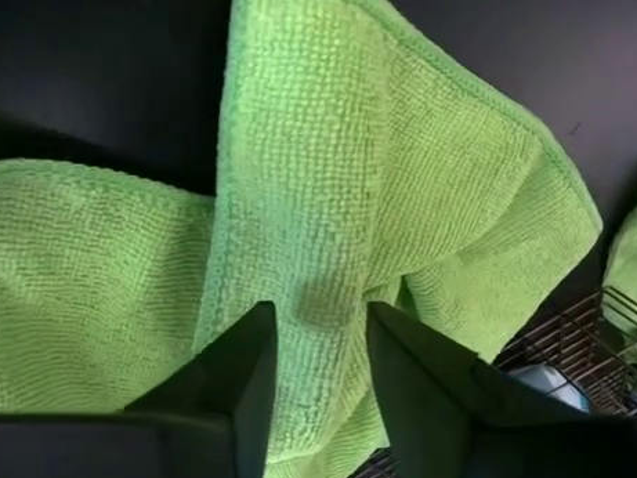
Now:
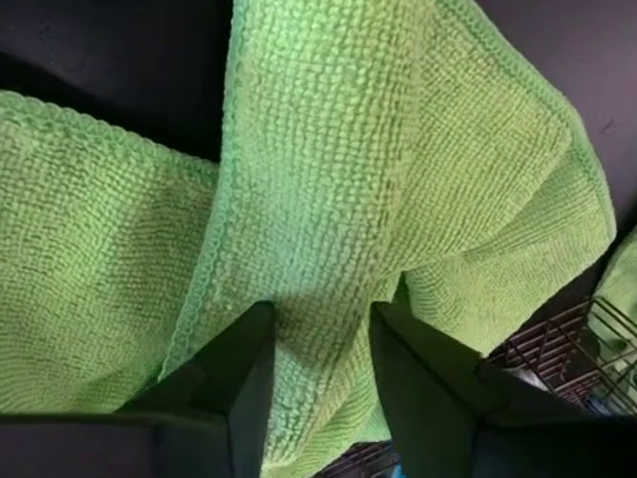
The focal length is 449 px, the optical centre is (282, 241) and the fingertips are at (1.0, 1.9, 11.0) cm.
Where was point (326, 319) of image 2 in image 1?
[332, 323]
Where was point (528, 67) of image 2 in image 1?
[488, 87]
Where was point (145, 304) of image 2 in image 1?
[179, 326]
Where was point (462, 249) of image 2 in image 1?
[452, 251]
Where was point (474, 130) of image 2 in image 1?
[449, 146]
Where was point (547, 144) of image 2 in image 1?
[517, 151]
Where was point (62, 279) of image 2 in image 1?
[107, 311]
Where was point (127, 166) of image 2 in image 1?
[156, 210]
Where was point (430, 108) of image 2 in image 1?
[408, 131]
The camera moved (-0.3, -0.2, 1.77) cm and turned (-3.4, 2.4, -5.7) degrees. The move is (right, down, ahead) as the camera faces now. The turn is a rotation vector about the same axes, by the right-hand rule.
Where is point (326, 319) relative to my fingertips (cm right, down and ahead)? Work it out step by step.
Same point in image 1: (332, 323)
Lens distortion: small
Corrected for the turn = (332, 323) rotated by (3.4, -2.4, 5.7) degrees = (306, 299)
Shift in x = 306 - 326 = -20 px
Pixels from centre = 306 - 282 = 24 px
Depth = (focal length × move right - pixels from centre × move ahead) / shift = (449 × (-0.3) - 24 × 1.77) / (-20) = (-134.7 - 42.48) / (-20) = -177.18 / (-20) = 8.9 cm
Right of the camera = (x - centre x) × depth / focal length = (326 - 282) × 8.9 / 449 = 0.9 cm
Down from the camera = (y - centre y) × depth / focal length = (319 - 241) × 8.9 / 449 = 1.5 cm
From the fingertips = (right, down, depth) - fingertips = (0.9, 1.5, 8.9) - (1.0, 1.9, 11.0) = (-0.1, -0.4, -2.1) cm
Would the fingertips close on that exact spot? maybe
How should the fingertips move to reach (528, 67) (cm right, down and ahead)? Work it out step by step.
Same point in image 1: (488, 87)
Lens distortion: small
Corrected for the turn = (488, 87) rotated by (3.4, -2.4, 5.7) degrees = (485, 80)
Shift in x = 485 - 528 = -43 px
Pixels from centre = 485 - 282 = 203 px
Depth = (focal length × move right - pixels from centre × move ahead) / shift = (449 × (-0.3) - 203 × 1.77) / (-43) = (-134.7 - 359.31) / (-43) = -494.01 / (-43) = 11.5 cm
Right of the camera = (x - centre x) × depth / focal length = (528 - 282) × 11.5 / 449 = 6.3 cm
Down from the camera = (y - centre y) × depth / focal length = (67 - 241) × 11.5 / 449 = -4.5 cm
From the fingertips = (right, down, depth) - fingertips = (6.3, -4.5, 11.5) - (1.0, 1.9, 11.0) = (5.3, -6.4, 0.5) cm
Would the fingertips close on that exact spot? no
